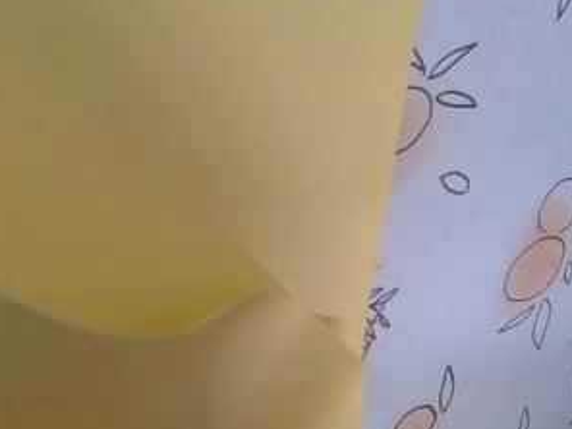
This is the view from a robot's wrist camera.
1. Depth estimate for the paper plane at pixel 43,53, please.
58 mm
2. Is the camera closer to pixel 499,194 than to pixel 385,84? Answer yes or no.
no
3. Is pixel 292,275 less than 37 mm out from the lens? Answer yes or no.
no
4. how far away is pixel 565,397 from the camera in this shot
145 mm
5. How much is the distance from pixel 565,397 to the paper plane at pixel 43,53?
120 mm
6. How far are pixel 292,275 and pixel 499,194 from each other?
35 mm
